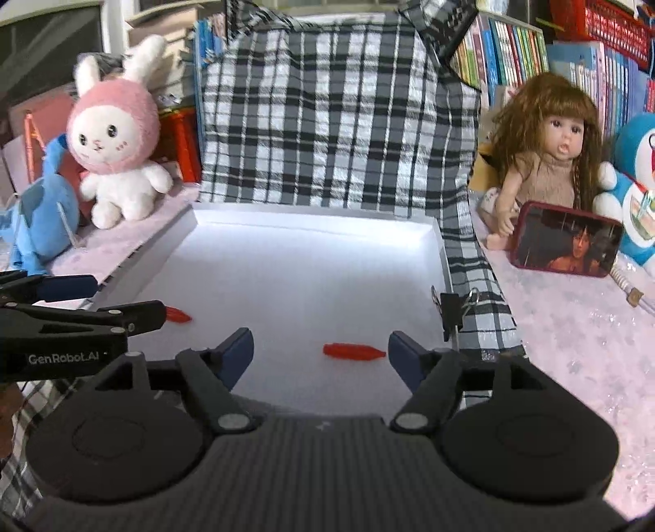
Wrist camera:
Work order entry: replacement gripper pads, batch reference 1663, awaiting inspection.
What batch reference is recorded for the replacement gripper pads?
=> Batch reference 1663.
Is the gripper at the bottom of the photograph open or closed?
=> The gripper is open.
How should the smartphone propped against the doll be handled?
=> It should be grasped gently by its edges, without pressing on the screen.
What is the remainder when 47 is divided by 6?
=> The remainder is 5.
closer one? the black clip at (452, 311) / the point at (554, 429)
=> the point at (554, 429)
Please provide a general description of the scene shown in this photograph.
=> A black robotic gripper is positioned before a shallow white tray containing small red objects, with black-and-white checked fabric behind it. Plush toys, a long-haired doll and a smartphone are arranged around the tray on a pale patterned surface. Rows of books stand in the background.
